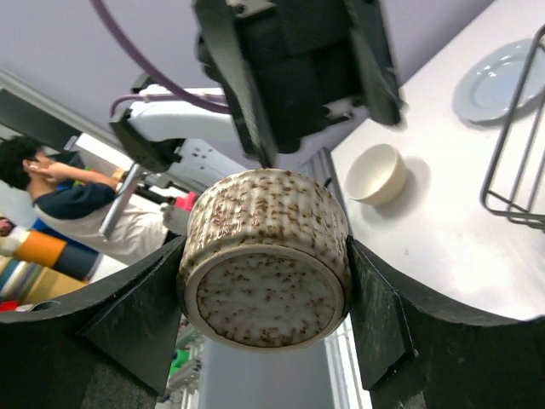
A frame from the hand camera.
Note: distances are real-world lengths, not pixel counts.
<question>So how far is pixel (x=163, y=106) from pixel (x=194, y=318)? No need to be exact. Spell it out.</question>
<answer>thirty-six centimetres</answer>
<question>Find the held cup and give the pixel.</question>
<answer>(x=266, y=256)</answer>
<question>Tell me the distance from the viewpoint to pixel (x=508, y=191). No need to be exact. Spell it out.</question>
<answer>forty-four centimetres</answer>
